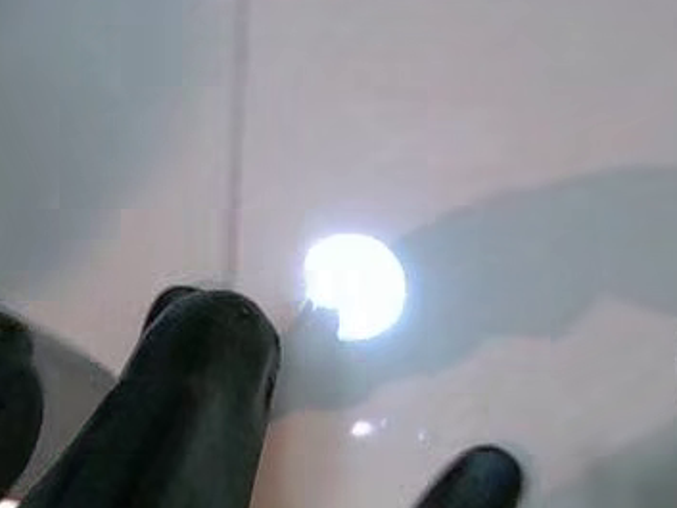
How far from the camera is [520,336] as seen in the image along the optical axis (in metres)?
0.629

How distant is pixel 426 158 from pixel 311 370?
8.03 inches

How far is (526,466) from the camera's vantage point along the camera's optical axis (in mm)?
617

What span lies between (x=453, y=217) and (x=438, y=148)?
6.1 cm

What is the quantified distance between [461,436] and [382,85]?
1.003 feet

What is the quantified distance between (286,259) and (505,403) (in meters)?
0.223

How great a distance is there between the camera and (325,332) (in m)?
0.664

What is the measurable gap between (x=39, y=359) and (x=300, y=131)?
351 millimetres

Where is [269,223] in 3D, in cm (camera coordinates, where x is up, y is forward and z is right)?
(2.6, 68.9, -5.8)

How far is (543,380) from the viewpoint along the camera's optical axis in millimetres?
621

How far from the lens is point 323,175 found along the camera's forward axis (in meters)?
0.678

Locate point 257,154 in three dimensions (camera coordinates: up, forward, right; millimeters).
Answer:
(87, 699, -69)

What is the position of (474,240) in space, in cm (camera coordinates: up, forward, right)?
(1.1, 63.9, 11.4)

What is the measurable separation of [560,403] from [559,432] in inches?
0.92

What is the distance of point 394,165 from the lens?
0.660 meters

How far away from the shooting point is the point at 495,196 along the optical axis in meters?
0.645

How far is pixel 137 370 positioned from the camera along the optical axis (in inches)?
3.17

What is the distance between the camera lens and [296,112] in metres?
0.695
